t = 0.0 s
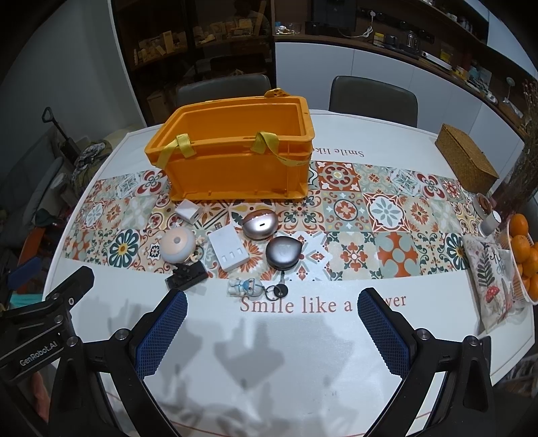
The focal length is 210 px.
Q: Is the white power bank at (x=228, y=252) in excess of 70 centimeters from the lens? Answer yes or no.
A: No
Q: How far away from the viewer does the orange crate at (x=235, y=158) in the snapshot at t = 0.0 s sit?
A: About 31.6 centimeters
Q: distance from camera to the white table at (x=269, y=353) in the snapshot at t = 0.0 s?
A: About 26.0 centimeters
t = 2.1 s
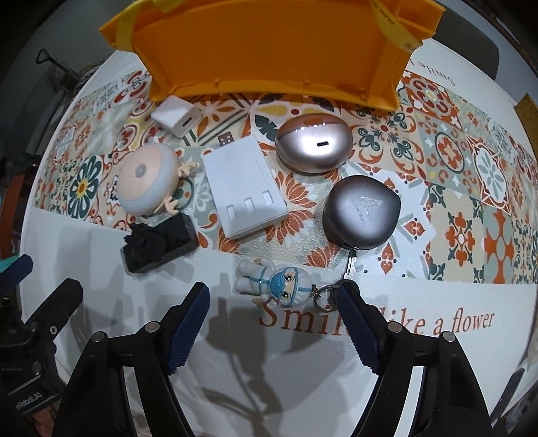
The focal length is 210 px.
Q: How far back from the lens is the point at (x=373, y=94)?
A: About 15.5 centimeters
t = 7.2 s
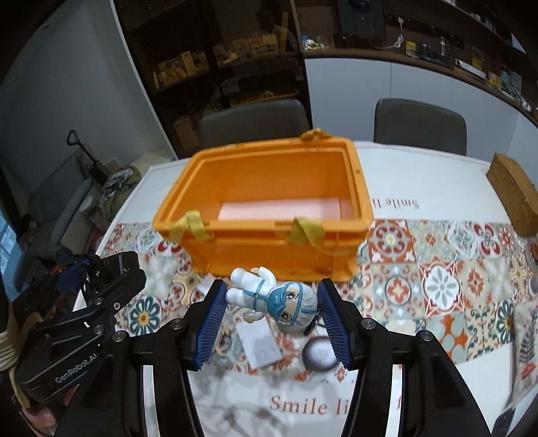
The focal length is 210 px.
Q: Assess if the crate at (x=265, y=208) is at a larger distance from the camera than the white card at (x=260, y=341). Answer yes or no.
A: Yes
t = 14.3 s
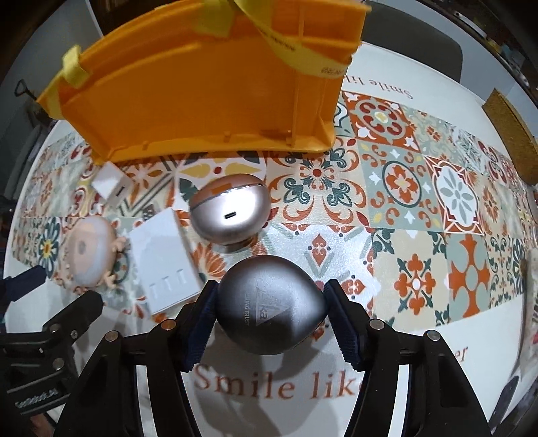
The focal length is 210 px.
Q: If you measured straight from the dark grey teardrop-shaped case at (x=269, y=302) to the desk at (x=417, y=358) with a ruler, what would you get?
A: About 7.5 centimeters
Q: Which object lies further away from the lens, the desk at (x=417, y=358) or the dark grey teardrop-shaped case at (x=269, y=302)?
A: The dark grey teardrop-shaped case
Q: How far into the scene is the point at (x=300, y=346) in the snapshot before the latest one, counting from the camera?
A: About 26.7 centimeters
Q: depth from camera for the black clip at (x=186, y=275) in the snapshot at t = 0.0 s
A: About 29.9 centimeters
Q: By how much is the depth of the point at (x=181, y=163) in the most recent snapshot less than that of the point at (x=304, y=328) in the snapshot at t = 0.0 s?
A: 8.8 centimeters
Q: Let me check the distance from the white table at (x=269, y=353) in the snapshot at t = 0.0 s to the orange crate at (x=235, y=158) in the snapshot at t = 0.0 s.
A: About 30.1 centimeters
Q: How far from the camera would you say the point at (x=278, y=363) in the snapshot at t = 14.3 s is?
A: About 13.3 centimeters
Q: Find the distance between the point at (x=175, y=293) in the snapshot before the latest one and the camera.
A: About 35.5 centimeters
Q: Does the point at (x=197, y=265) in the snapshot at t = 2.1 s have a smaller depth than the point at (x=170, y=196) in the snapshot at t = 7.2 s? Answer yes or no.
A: Yes
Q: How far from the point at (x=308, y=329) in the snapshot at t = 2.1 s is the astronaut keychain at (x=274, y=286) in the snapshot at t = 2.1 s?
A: About 4.9 centimeters
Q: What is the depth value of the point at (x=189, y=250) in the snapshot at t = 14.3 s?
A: About 16.1 centimeters
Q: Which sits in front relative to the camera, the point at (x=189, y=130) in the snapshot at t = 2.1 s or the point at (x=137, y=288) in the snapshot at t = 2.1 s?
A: The point at (x=137, y=288) in the snapshot at t = 2.1 s
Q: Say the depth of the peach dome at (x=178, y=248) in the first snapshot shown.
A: About 32.1 centimeters
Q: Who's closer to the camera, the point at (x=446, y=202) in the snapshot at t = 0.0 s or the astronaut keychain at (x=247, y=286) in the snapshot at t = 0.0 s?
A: The astronaut keychain at (x=247, y=286) in the snapshot at t = 0.0 s
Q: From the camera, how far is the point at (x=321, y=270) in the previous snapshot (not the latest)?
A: About 31.4 centimeters
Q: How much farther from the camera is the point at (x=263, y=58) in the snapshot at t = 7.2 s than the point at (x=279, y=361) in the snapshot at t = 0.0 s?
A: 49.3 centimeters
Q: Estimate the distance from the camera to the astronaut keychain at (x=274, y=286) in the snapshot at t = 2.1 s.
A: About 12.8 centimeters
